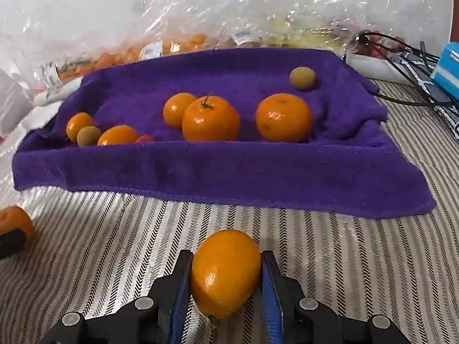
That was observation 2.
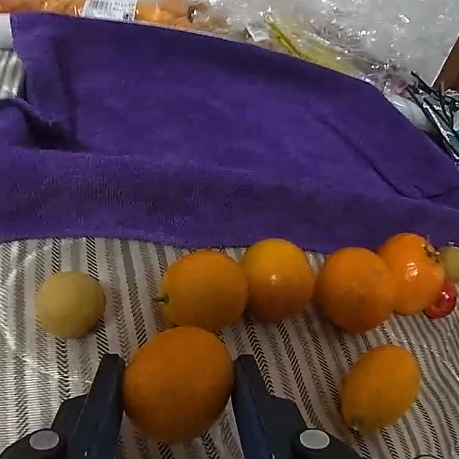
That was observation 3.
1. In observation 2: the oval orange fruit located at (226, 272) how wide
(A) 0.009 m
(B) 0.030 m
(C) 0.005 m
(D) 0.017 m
B
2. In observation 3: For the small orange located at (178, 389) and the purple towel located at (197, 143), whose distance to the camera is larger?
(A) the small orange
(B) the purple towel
B
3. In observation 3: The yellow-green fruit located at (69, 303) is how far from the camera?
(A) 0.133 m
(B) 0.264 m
A
